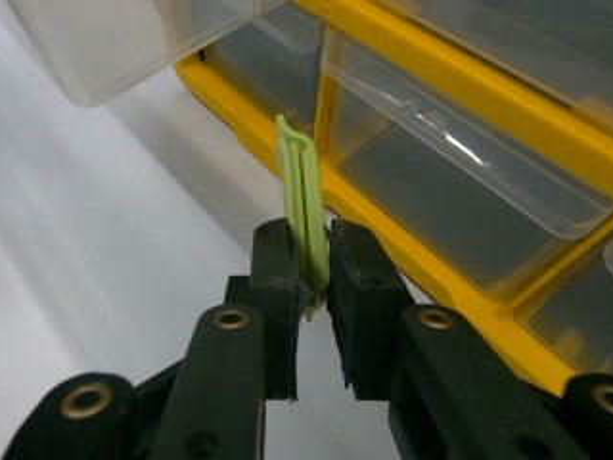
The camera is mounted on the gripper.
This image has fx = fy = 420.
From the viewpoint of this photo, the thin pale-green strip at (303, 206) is 9.8 centimeters away.
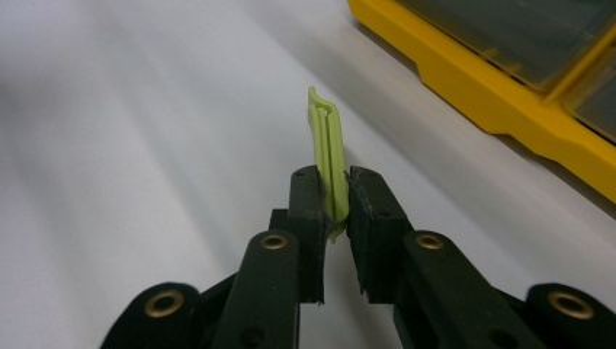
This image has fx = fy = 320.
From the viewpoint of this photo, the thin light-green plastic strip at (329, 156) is 9.9 centimeters away.
